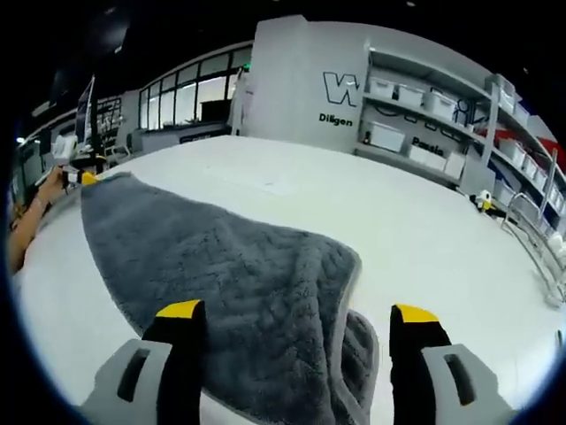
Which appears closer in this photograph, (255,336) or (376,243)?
(255,336)

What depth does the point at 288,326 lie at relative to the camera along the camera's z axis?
0.13 metres

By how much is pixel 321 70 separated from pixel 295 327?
280.6 cm

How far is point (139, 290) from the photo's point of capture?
123mm

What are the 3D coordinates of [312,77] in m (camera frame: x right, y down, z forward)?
(0.262, -1.962, 2.008)

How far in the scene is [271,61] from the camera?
1.97 m

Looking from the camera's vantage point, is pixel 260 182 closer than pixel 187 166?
Yes

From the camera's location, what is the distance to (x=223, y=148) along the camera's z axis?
69.1 centimetres

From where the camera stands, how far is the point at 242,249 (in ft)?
0.66

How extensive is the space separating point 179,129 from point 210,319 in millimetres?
2452

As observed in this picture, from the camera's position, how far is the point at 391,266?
0.20 metres

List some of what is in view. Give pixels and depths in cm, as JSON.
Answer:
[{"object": "towel", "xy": [221, 266], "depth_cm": 17.4}]

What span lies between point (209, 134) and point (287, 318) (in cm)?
267.3

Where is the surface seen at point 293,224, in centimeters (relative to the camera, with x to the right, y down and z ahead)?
(0.0, 0.5, 26.0)

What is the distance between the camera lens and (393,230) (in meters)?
0.28

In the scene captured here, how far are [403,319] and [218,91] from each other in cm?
447.5

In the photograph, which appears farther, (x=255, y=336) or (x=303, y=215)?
(x=303, y=215)

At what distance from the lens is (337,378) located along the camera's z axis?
0.09 meters
